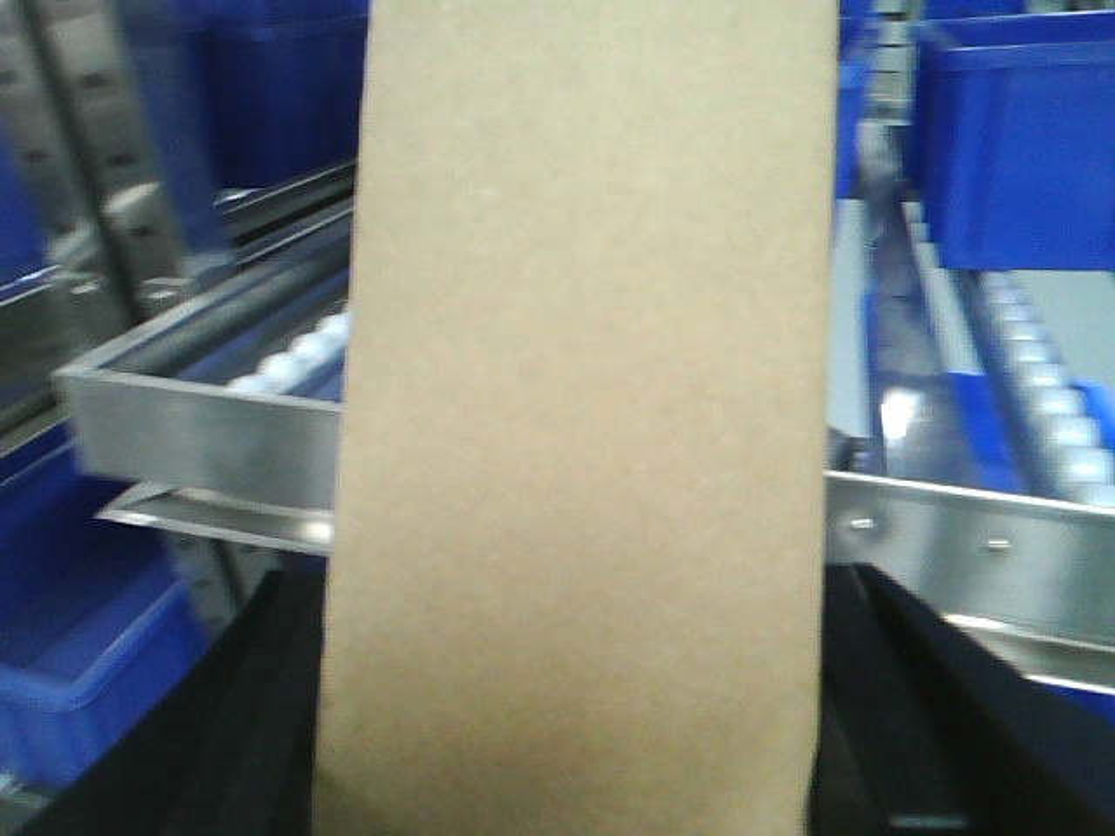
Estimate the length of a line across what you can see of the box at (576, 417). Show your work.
True size: about 4.8 cm
Edges: (343, 411), (824, 424)
Size in pixels = sqrt((824 - 343)^2 + (424 - 411)^2) = 481 px
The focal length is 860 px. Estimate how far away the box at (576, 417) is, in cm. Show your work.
Depth = focal length * true size / size in pixels = 860 * 4.8 / 481 = 8.6 cm
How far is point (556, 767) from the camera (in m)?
0.09
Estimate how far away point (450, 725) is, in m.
0.09
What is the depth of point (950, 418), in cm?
49.5
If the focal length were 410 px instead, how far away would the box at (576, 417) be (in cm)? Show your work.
Depth = focal length * true size / size in pixels = 410 * 4.8 / 481 = 4.1 cm
